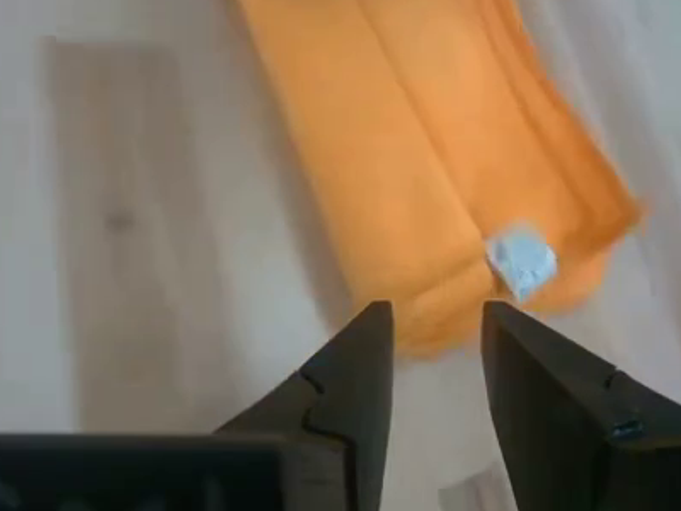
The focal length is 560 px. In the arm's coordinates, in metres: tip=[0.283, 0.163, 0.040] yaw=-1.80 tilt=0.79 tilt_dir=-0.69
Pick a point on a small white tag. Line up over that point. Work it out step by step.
Small white tag: pixel (520, 263)
Spot straight below the gripper: (336, 351)
Error right in the picture ≈ 0.062 m
Error up in the picture ≈ 0.032 m
Picture right, in the arm's axes = (cos(yaw), sin(yaw)) = (cos(-1.80), sin(-1.80)) = (-0.227, -0.974)
Picture up, in the arm's axes = (-sin(yaw), cos(yaw)) = (0.974, -0.227)
Move = error right × picture right + error up × picture up = 0.062 × (-0.227, -0.974) + 0.032 × (0.974, -0.227) = (0.017, -0.068) m
Goal = tip + move = (0.283, 0.163) + (0.017, -0.068) = (0.300, 0.095) m
Length of the move = √(0.017² + (-0.068)²) = 0.070 m
Lined up before moving (within 0.02 m)? 0.070 ≥ 0.02, so no
